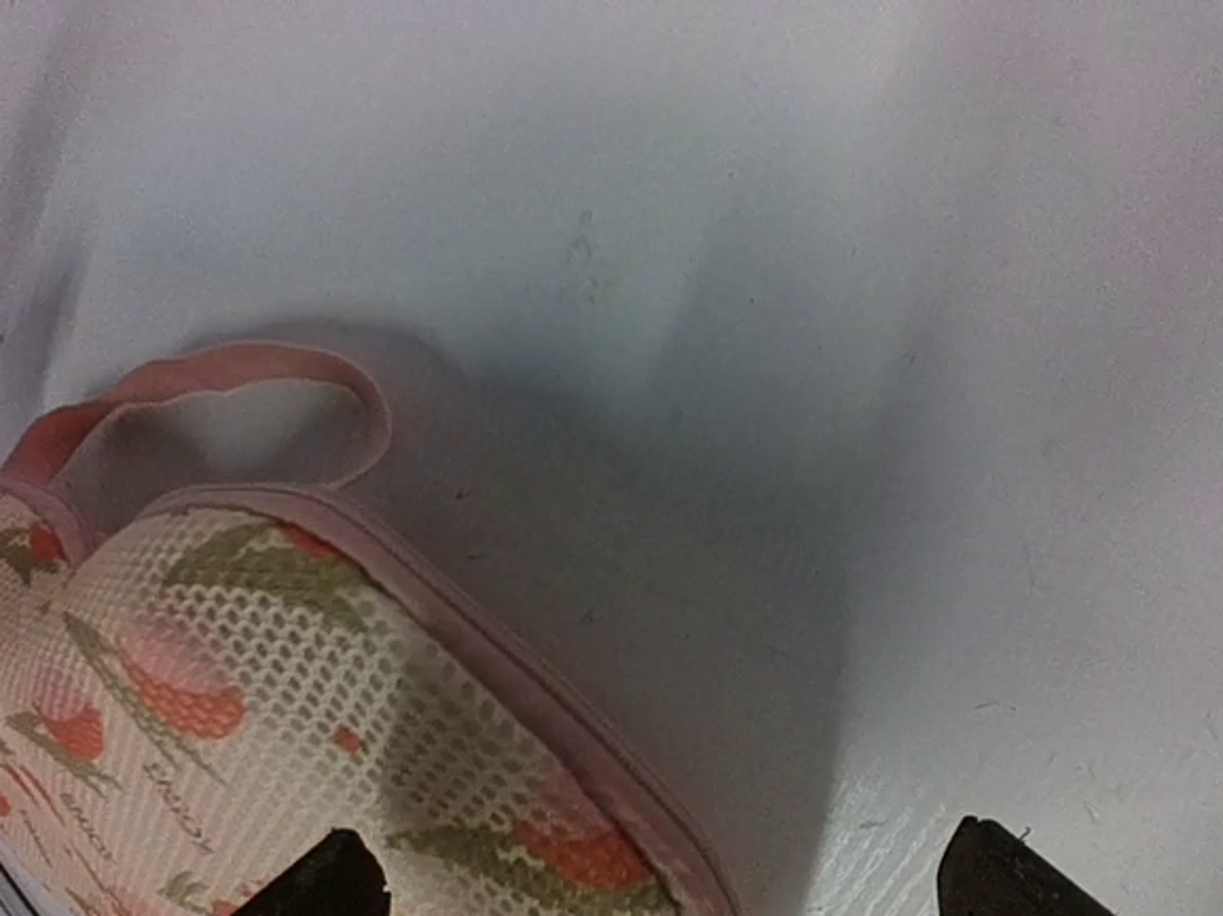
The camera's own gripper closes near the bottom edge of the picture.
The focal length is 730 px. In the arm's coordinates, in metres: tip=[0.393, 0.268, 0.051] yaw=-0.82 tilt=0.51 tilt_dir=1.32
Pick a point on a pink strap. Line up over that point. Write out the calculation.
Pink strap: pixel (238, 364)
Spot straight below the gripper: (737, 751)
Gap right in the image ≈ -0.134 m
Gap up in the image ≈ 0.091 m
Image right, in the arm's axes = (cos(yaw), sin(yaw)) = (cos(-0.82), sin(-0.82)) = (0.682, -0.731)
Image up, in the arm's axes = (-sin(yaw), cos(yaw)) = (0.731, 0.682)
Move = gap right * image right + gap up * image up = -0.134 * (0.682, -0.731) + 0.091 * (0.731, 0.682) = (-0.025, 0.160) m
Target = tip + move = (0.393, 0.268) + (-0.025, 0.160) = (0.368, 0.428) m
Length of the move = sqrt((-0.025)^2 + 0.160^2) = 0.162 m
Lined up already (within 0.02 m)? 0.162 >= 0.02, so no
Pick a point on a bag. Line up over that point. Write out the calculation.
Bag: pixel (246, 675)
Spot straight below the gripper: (737, 751)
Gap right in the image ≈ -0.079 m
Gap up in the image ≈ 0.022 m
Image right, in the arm's axes = (cos(yaw), sin(yaw)) = (cos(-0.82), sin(-0.82)) = (0.682, -0.731)
Image up, in the arm's axes = (-sin(yaw), cos(yaw)) = (0.731, 0.682)
Move = gap right * image right + gap up * image up = -0.079 * (0.682, -0.731) + 0.022 * (0.731, 0.682) = (-0.038, 0.073) m
Target = tip + move = (0.393, 0.268) + (-0.038, 0.073) = (0.355, 0.341) m
Length of the move = sqrt((-0.038)^2 + 0.073^2) = 0.082 m
Lined up already (within 0.02 m)? 0.082 >= 0.02, so no
